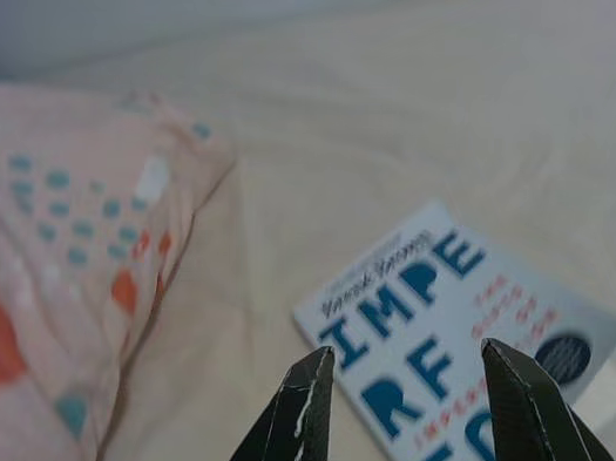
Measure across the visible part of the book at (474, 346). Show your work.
Real size ≈ 14.0 cm
Edge pixels: (369, 431), (555, 282)
Apparent size = sqrt((555 - 369)^2 + (431 - 282)^2) = 238 px
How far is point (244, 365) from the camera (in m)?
0.34
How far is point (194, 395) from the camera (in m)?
0.32
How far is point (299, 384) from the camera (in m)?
0.09
